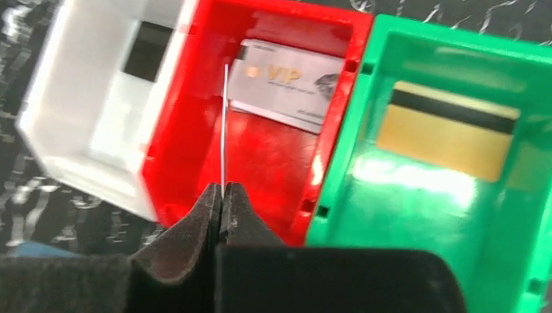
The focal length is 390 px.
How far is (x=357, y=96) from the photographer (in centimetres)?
24.1

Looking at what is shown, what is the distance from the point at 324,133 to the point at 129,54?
22.6 centimetres

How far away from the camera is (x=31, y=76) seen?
0.393m

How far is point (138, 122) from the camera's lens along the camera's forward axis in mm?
356

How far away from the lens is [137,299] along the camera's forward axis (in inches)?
1.49

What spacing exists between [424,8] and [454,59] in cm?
8.6

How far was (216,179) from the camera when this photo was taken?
1.100 feet

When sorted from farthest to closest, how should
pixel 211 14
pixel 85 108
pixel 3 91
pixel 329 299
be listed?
pixel 3 91, pixel 85 108, pixel 211 14, pixel 329 299

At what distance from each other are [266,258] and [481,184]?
0.959ft

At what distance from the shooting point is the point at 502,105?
0.288 m

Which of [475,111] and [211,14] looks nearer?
[211,14]

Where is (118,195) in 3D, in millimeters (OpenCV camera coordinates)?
(-130, 32, 313)

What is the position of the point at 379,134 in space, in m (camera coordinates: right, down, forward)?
(0.078, -0.017, 0.305)

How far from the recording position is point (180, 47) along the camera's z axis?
268mm

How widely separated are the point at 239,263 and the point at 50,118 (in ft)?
1.109

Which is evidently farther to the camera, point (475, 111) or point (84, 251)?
point (84, 251)

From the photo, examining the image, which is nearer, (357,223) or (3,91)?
(357,223)

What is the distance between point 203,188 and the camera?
336 mm

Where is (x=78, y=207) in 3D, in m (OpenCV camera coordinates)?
(-0.191, 0.049, 0.364)

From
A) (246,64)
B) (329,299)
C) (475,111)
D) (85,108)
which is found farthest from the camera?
(85,108)

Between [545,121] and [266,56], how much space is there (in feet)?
0.637

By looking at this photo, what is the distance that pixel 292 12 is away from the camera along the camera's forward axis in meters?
0.254

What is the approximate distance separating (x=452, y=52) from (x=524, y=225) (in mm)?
107
